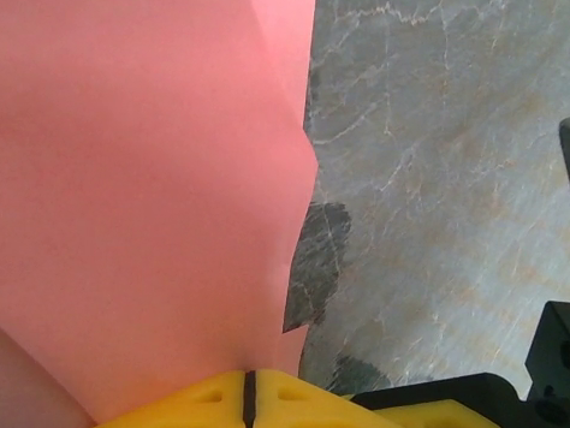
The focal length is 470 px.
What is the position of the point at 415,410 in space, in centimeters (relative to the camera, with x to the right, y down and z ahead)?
(2.9, 4.5, 10.9)

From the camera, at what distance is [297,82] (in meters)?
0.075

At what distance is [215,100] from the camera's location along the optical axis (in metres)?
0.064

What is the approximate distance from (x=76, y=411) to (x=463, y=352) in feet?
0.665

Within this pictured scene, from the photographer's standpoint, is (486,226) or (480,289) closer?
(486,226)

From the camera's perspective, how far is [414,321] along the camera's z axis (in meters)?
0.159

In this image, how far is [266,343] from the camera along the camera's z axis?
9.5 centimetres

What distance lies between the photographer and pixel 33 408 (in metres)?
0.059

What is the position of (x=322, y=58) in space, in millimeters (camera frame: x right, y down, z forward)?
(6, -25, 77)

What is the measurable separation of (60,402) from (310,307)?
0.056 m

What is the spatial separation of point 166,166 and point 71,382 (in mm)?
33

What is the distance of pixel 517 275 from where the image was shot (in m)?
0.253

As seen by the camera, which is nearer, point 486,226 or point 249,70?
point 249,70

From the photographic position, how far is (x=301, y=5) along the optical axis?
0.228 ft

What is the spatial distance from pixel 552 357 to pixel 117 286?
113 mm

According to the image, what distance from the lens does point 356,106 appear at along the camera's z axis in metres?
0.089

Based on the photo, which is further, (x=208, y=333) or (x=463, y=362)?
(x=463, y=362)

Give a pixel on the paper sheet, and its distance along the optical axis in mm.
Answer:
[81,170], 53 mm
